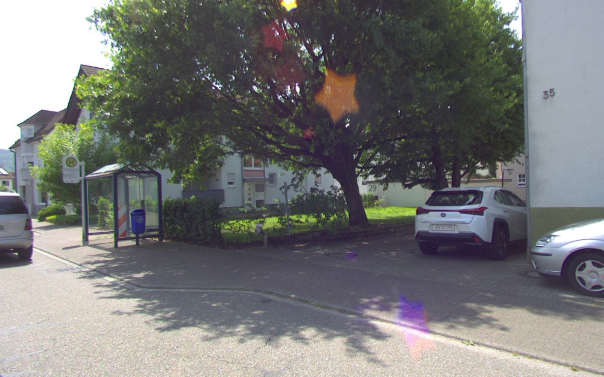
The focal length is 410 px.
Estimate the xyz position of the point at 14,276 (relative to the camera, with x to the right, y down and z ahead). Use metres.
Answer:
(-5.87, 1.76, 8.66)

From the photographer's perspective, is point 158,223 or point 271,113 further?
point 158,223

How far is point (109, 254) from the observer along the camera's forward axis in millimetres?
11376

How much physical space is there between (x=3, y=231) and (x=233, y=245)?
533 centimetres

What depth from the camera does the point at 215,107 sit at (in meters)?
10.6

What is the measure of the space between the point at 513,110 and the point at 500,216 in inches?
439

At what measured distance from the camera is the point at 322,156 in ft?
47.8

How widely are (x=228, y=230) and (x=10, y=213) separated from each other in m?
5.06

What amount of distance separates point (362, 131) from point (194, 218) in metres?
6.12

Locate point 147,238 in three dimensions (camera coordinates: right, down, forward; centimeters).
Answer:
(-482, 151, 1303)

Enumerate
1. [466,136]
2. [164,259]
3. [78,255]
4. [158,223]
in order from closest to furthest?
[164,259] < [78,255] < [158,223] < [466,136]

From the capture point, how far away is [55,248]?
13583mm

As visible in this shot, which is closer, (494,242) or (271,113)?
(494,242)

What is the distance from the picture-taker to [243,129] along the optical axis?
45.9 ft

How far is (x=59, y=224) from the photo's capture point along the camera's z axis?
24.0m

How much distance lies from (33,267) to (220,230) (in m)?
4.41

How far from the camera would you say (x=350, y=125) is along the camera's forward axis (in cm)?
1381

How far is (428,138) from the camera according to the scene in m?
18.5

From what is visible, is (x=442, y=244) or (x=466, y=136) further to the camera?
(x=466, y=136)

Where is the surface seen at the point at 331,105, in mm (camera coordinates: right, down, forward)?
(923, -2460, 12331)

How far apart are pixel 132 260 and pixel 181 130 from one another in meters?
3.34

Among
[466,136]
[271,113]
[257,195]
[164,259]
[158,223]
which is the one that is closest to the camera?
[164,259]

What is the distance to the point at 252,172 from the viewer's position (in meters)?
31.0
